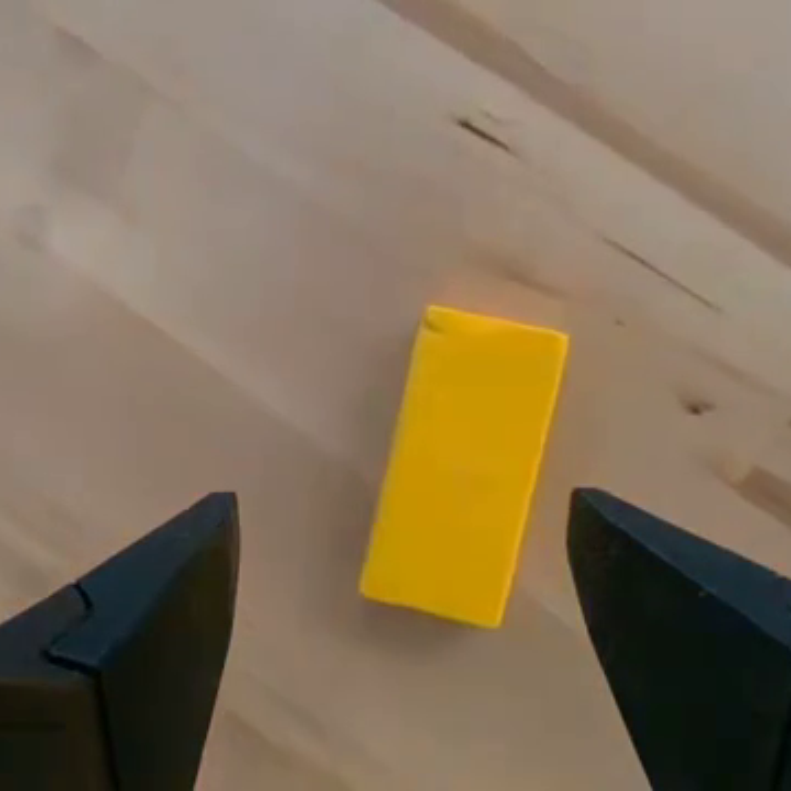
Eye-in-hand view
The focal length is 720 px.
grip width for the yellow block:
0.028 meters
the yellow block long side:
0.061 meters
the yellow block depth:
0.143 meters
